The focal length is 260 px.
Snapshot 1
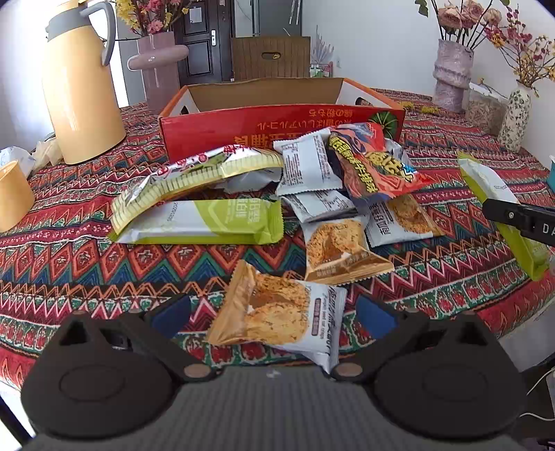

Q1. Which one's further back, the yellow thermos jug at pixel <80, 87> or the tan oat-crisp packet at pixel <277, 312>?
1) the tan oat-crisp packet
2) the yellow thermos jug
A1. 2) the yellow thermos jug

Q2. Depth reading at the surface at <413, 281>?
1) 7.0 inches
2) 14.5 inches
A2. 1) 7.0 inches

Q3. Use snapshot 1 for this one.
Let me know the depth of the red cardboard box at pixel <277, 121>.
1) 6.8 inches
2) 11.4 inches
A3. 2) 11.4 inches

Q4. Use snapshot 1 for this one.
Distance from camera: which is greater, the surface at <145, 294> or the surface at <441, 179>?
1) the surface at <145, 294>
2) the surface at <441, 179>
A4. 2) the surface at <441, 179>

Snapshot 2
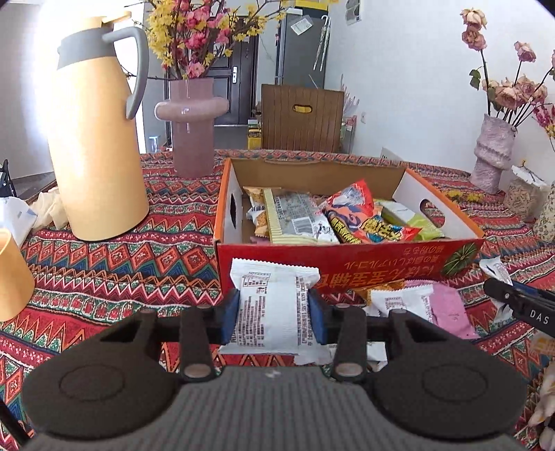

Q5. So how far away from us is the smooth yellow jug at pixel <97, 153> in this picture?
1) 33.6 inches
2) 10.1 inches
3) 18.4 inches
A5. 2) 10.1 inches

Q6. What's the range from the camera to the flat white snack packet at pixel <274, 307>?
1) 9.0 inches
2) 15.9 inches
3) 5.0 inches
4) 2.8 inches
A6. 3) 5.0 inches

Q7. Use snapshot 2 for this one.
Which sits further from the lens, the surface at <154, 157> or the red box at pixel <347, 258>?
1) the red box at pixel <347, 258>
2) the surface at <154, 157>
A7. 2) the surface at <154, 157>

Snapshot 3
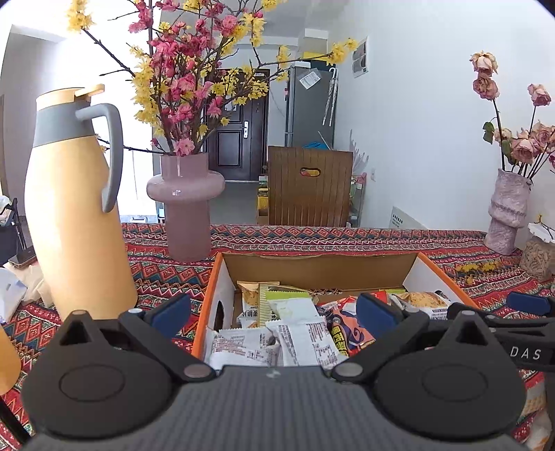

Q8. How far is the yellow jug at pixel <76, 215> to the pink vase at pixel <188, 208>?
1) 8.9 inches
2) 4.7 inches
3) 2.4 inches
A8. 1) 8.9 inches

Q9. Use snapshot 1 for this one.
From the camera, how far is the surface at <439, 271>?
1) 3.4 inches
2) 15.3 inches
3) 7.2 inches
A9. 3) 7.2 inches

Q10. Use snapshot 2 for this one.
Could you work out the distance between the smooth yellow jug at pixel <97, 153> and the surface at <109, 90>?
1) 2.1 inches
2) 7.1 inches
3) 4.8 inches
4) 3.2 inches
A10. 4) 3.2 inches

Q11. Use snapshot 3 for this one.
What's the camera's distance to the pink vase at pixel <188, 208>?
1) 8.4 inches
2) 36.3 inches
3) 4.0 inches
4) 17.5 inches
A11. 4) 17.5 inches

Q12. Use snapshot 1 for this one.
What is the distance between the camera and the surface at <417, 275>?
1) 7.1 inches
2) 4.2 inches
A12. 1) 7.1 inches

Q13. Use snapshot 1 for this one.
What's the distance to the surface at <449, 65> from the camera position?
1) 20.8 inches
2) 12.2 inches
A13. 1) 20.8 inches

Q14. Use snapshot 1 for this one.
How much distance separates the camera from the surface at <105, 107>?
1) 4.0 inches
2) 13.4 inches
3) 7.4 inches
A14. 2) 13.4 inches

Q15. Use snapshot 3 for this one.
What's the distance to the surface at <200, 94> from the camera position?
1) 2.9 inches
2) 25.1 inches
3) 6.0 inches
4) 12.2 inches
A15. 4) 12.2 inches

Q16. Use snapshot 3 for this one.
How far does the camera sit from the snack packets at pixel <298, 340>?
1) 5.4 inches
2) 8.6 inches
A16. 2) 8.6 inches

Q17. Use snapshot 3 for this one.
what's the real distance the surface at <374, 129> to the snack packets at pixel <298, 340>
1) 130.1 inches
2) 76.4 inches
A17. 2) 76.4 inches

